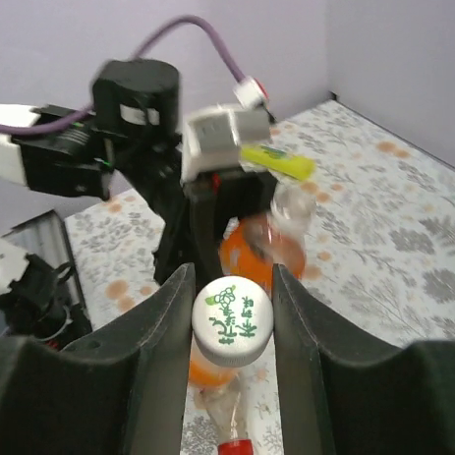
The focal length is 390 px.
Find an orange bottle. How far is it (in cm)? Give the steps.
Pixel: (264, 239)
Opposite edges: (240, 221), (304, 248)
Size in the image = sqrt((304 - 240)^2 + (248 - 221)^2) = 69 px
True size ≈ 5.2 cm
Distance = focal length * true size / size in the image = 390 * 5.2 / 69 = 29.4 cm
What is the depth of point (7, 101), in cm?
67.7
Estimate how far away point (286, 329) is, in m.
0.105
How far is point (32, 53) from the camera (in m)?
0.654
